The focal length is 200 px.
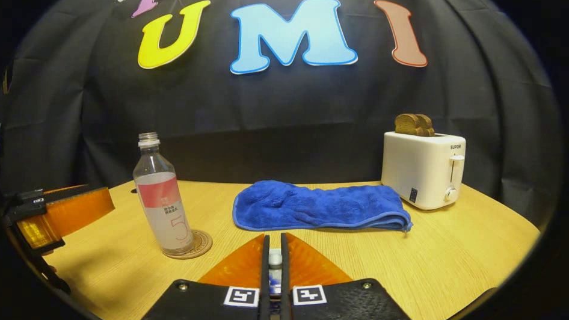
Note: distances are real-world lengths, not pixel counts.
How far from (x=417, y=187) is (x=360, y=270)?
9.61 inches

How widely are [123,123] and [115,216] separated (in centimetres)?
51.0

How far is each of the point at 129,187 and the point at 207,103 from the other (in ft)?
1.572

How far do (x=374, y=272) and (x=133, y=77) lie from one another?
3.213 ft

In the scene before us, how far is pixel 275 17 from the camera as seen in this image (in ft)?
1.516

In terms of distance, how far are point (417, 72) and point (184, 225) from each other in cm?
77.2

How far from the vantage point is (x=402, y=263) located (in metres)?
0.190

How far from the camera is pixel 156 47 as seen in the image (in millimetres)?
468

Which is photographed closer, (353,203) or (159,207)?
(159,207)

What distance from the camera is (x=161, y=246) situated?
22.3cm

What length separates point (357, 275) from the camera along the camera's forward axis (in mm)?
190

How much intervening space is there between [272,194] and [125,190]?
0.554m

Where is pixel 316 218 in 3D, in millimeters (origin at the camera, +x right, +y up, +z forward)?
(60, -123, 342)

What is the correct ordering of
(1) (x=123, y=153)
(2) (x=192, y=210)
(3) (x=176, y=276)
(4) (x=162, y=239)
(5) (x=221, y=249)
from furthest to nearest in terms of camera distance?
1. (1) (x=123, y=153)
2. (2) (x=192, y=210)
3. (5) (x=221, y=249)
4. (4) (x=162, y=239)
5. (3) (x=176, y=276)

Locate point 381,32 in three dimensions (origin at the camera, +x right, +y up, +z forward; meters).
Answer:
(0.331, 0.469, 0.441)

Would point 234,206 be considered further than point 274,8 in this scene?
No

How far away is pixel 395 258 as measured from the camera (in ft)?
0.677

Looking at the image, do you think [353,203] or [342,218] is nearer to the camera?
[342,218]

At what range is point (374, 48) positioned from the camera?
459mm

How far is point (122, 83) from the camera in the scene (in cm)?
53.8

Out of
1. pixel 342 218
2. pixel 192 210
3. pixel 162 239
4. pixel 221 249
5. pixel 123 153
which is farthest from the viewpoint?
pixel 123 153

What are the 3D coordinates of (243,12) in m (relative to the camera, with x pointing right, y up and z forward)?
(-0.131, 0.577, 0.467)

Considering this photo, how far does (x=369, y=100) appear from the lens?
0.505 meters
